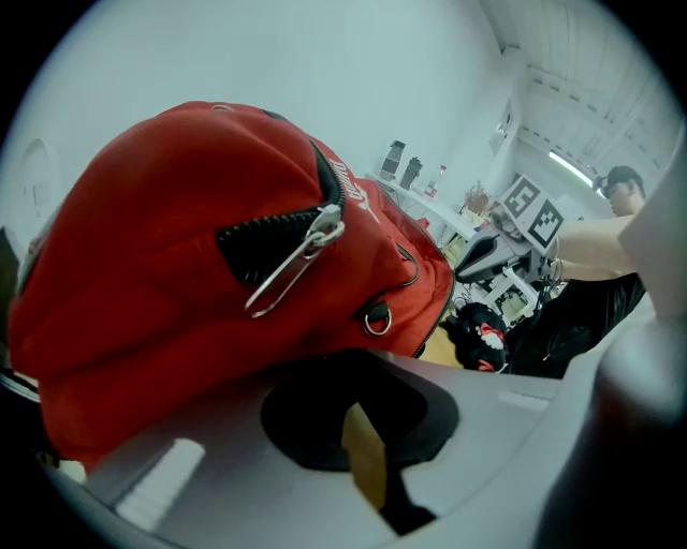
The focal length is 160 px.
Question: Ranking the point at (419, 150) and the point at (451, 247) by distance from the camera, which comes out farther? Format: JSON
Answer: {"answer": "point at (451, 247)"}

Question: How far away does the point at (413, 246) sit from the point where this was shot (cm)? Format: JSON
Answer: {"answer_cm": 31.4}

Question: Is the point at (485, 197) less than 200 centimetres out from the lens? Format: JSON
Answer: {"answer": true}

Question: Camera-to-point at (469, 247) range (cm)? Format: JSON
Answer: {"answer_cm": 25.2}

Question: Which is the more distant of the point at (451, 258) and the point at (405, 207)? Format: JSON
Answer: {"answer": "point at (451, 258)"}

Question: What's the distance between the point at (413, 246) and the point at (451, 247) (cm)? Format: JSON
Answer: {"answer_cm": 209.4}

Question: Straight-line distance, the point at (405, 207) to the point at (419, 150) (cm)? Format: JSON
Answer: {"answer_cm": 49.1}

